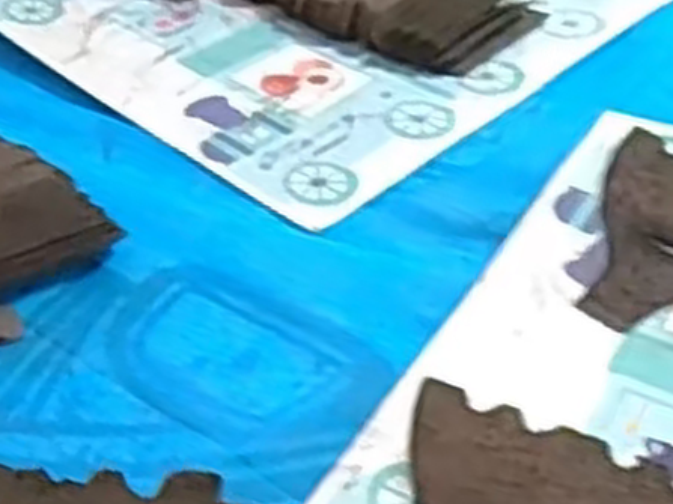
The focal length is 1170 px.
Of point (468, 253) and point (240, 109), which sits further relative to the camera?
point (240, 109)

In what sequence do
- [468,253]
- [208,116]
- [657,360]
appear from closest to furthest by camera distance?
1. [657,360]
2. [468,253]
3. [208,116]

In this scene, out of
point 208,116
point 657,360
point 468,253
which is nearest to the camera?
point 657,360

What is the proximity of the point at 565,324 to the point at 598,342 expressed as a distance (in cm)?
1.6

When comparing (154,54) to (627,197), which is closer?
(627,197)

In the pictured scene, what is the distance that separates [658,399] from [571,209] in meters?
0.118

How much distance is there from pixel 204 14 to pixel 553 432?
403 mm

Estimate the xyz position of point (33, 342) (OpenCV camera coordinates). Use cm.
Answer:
(-14.3, 4.3, 54.0)

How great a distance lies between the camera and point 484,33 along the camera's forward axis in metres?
0.752

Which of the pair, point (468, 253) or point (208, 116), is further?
point (208, 116)

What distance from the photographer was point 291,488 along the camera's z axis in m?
0.475

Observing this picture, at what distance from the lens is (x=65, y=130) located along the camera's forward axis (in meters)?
0.677

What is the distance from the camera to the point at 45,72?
716 mm

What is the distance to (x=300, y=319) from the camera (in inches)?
22.21

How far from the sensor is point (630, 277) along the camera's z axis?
1.847 feet

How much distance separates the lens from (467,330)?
21.06 inches

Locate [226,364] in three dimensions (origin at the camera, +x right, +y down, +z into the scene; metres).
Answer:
(-0.051, 0.052, 0.540)

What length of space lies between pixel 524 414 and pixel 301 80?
0.975 feet

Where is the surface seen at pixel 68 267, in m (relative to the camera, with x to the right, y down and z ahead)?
(-0.134, 0.007, 0.575)

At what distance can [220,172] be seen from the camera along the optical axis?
2.124ft

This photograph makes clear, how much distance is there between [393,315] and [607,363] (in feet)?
0.317

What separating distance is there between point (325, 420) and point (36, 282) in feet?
0.533

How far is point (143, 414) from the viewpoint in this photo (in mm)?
509
